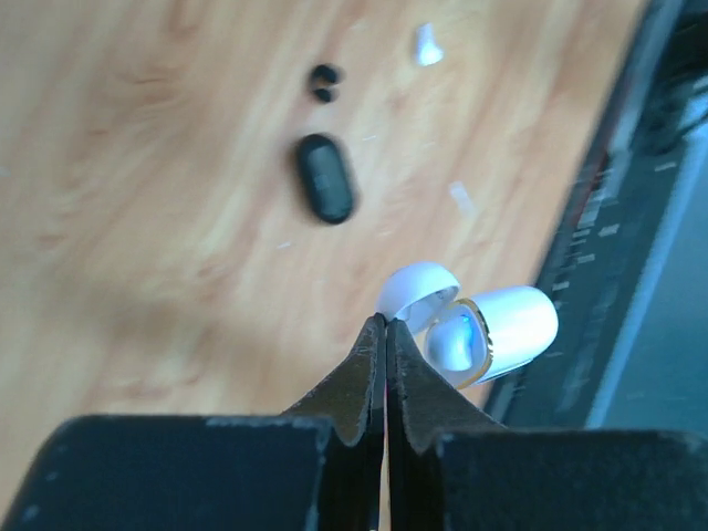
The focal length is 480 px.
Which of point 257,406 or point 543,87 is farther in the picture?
point 543,87

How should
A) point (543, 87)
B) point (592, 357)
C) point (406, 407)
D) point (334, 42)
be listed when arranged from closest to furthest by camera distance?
point (406, 407) < point (334, 42) < point (543, 87) < point (592, 357)

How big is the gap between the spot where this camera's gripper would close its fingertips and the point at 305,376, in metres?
0.246

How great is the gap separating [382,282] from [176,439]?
0.365m

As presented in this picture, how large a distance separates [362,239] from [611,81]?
32.2 cm

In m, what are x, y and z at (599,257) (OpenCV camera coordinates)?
(0.264, -0.009, 0.494)

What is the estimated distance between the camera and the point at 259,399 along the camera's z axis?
368 millimetres

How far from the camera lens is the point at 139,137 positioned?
31.8 cm

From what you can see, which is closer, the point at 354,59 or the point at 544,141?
the point at 354,59

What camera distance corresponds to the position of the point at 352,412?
0.258 feet

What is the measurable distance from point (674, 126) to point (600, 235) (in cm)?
16.0

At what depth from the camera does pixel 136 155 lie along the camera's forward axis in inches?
12.53

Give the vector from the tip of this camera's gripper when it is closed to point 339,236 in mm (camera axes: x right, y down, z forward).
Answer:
(-21, -42, 229)

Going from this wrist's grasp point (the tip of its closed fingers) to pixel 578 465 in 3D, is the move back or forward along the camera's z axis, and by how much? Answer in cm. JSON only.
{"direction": "back", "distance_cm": 11.7}

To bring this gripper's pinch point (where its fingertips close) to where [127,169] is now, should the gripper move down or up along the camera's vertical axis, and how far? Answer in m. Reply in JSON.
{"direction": "up", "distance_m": 0.080}

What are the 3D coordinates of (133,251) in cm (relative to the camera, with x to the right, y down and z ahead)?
(-14.3, -0.9, 32.4)

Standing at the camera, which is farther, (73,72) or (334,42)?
(334,42)

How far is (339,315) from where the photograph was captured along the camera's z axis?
386 mm

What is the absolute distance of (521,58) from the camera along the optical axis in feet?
1.400

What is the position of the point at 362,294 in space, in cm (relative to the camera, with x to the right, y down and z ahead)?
(0.8, 2.4, 39.2)

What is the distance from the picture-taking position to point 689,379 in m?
0.586

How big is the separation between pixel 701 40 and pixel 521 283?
326 mm

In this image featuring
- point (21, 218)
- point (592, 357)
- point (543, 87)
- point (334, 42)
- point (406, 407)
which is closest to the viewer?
point (406, 407)

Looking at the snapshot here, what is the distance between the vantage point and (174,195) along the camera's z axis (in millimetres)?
329

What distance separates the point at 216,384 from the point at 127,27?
243mm

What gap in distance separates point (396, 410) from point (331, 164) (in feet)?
0.926

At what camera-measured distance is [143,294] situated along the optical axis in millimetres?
329
